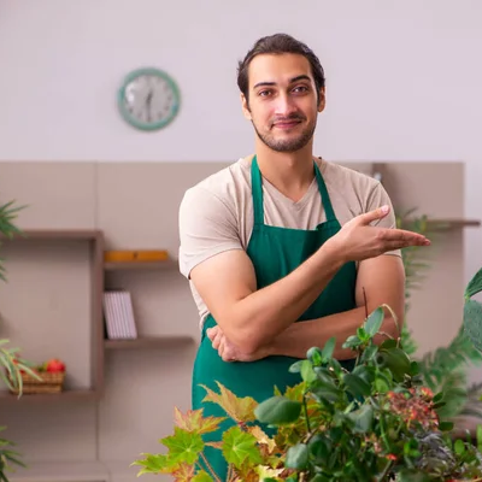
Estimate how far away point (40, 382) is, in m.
5.078
